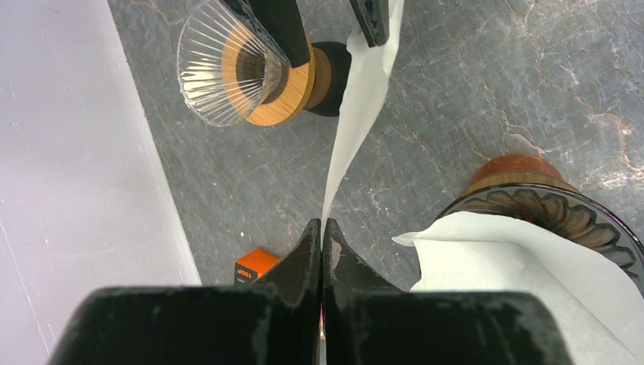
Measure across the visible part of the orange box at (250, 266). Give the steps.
True size ≈ 6.5 cm
Opposite edges: (235, 277), (271, 253)
Apparent size = √((271 - 235)² + (277 - 253)²) = 43 px
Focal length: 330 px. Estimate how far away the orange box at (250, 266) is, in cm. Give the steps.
Distance = focal length × true size / apparent size = 330 × 6.5 / 43 = 49.9 cm
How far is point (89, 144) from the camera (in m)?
0.554
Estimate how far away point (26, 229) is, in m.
0.466
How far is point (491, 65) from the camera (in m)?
0.333
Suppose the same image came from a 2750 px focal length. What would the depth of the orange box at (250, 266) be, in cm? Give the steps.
Distance = focal length × true size / apparent size = 2750 × 6.5 / 43 = 415.7 cm
